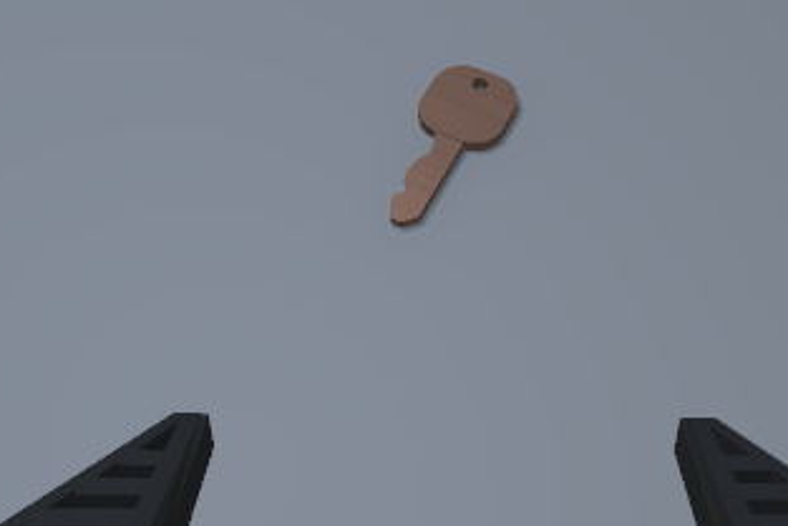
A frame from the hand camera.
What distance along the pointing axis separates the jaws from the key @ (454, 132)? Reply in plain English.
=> 9.7 centimeters ahead.
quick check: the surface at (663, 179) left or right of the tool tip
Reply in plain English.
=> Right, that's it.
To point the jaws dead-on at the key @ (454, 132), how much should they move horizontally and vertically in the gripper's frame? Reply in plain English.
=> Roughly 0.2 centimeters right and 0.2 centimeters up.
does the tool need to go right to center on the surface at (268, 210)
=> No
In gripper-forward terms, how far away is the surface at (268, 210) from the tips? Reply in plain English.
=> 8.2 centimeters along the approach axis.
